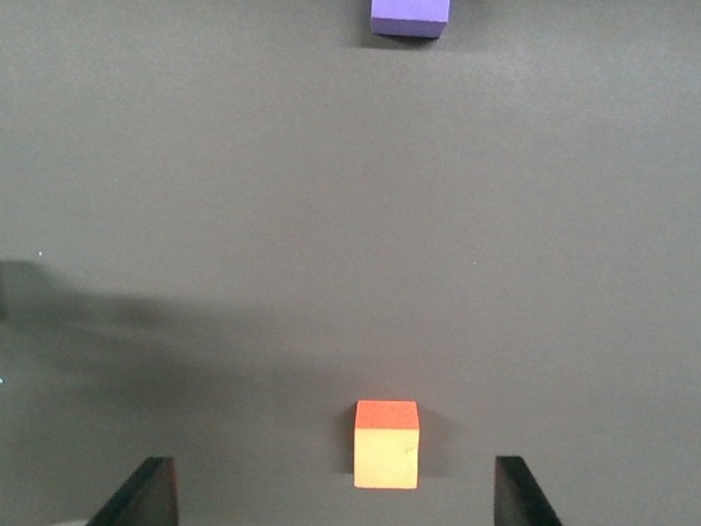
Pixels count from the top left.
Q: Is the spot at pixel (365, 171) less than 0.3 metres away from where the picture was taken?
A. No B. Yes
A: A
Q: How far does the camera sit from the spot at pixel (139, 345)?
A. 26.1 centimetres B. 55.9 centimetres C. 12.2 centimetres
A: B
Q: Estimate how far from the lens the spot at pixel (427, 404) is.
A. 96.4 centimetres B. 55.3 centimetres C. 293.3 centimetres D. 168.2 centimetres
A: B
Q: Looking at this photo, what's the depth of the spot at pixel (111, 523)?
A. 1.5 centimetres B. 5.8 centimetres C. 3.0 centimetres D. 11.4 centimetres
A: D
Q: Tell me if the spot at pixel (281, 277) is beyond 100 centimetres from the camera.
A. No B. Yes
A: A
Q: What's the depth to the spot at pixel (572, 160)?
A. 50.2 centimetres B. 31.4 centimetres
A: A
